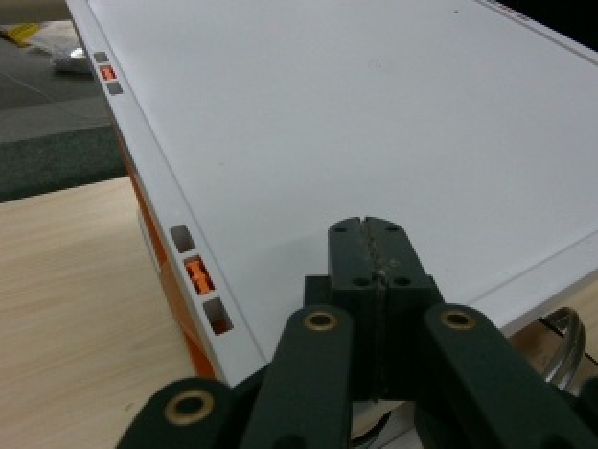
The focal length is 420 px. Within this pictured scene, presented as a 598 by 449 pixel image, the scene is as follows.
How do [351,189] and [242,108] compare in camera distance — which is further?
[242,108]

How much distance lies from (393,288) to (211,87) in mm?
130

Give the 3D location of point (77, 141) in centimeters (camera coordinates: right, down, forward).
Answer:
(-71.6, -27.1, 140.2)

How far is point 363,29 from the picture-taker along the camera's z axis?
218 mm

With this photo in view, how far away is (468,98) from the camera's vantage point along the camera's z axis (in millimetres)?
179

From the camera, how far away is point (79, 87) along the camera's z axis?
1612 mm

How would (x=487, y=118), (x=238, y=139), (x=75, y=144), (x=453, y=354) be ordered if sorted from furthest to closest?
(x=75, y=144) > (x=487, y=118) > (x=238, y=139) > (x=453, y=354)

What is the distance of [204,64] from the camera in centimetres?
18.3

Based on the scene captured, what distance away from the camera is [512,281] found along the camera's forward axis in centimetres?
9.4

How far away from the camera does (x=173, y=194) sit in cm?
10.8

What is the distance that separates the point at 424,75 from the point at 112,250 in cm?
25.6

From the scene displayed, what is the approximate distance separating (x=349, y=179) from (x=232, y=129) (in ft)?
0.159

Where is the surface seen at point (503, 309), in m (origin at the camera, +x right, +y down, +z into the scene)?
(0.045, 0.019, 0.088)

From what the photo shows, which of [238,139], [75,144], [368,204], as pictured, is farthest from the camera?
[75,144]

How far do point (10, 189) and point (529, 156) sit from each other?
1419 millimetres

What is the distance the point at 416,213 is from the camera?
11.7 centimetres

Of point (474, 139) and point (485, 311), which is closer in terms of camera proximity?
point (485, 311)

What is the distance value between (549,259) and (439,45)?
0.153 meters

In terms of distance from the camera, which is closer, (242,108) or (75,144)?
(242,108)

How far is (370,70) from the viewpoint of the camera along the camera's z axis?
0.190 metres

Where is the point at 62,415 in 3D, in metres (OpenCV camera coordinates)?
(-0.134, 0.108, 0.244)

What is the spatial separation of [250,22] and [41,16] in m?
1.352

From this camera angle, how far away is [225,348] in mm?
82
